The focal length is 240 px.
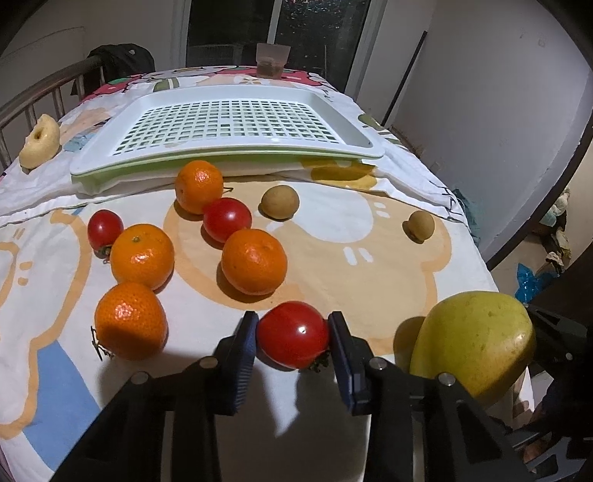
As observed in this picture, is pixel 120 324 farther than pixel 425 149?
No

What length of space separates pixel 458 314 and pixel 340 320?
2.48 inches

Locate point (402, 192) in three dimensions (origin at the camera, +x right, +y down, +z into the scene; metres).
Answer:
(0.117, -0.055, 0.240)

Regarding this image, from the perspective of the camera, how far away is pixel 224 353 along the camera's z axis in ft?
0.27

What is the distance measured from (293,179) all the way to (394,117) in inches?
88.12

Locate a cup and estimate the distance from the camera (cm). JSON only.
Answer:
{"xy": [273, 60], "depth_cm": 47.5}

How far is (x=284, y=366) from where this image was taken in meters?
0.10

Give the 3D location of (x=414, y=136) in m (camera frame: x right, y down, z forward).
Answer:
(1.000, -0.903, 1.696)

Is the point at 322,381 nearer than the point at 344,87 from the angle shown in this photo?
Yes

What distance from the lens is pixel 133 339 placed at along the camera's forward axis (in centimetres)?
7.9

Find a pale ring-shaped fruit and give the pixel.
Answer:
(40,141)

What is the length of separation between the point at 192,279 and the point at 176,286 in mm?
11

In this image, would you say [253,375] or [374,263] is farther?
[374,263]

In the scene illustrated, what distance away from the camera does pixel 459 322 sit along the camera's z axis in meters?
0.09

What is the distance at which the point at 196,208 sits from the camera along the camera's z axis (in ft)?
0.51

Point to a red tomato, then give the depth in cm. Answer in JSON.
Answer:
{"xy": [293, 334], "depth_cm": 9.7}

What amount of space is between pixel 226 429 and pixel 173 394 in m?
0.04

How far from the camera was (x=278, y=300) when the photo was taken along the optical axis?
0.447ft

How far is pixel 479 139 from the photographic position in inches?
41.69

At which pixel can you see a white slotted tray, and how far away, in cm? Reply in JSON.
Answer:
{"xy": [227, 123], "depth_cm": 26.0}

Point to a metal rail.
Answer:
[35,97]

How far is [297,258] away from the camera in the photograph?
0.16 m
